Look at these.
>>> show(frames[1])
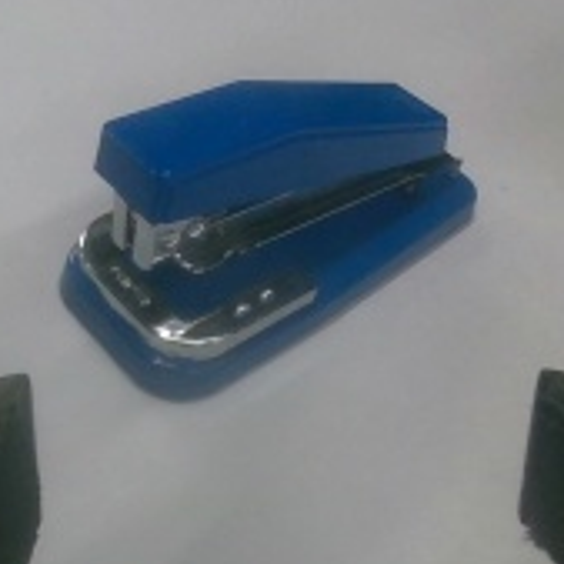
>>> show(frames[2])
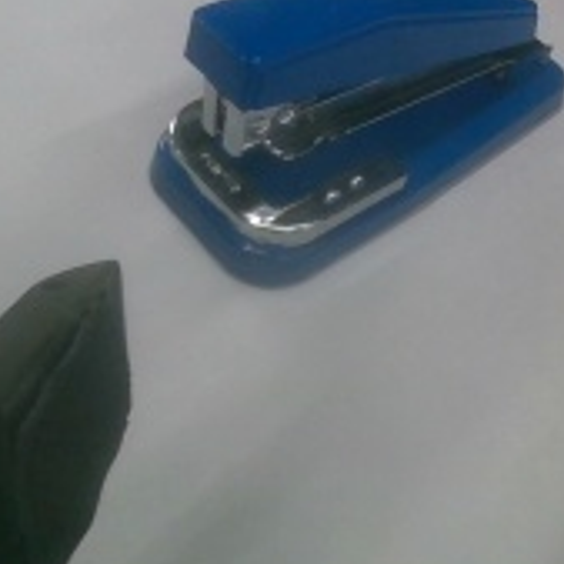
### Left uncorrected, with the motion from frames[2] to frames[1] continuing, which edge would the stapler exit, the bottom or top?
Bottom

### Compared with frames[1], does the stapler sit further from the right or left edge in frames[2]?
Left

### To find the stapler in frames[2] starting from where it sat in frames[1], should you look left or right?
Right

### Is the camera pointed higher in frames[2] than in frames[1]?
No

